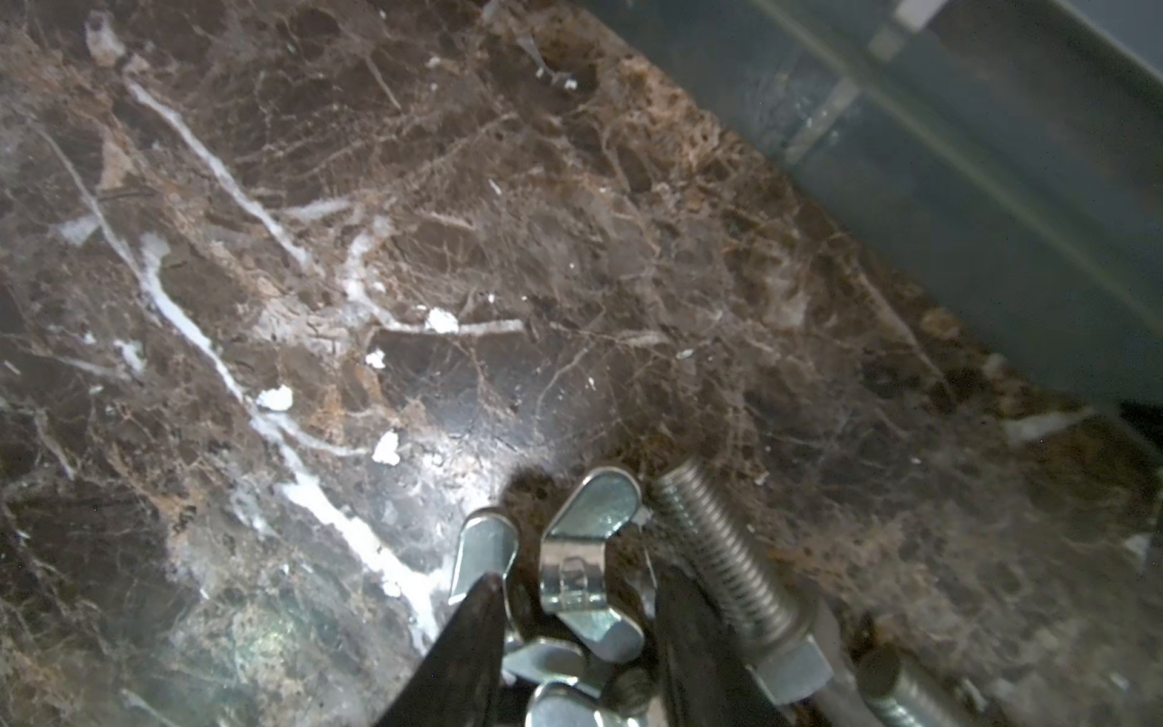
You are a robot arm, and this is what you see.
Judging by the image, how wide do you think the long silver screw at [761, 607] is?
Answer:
0.015 m.
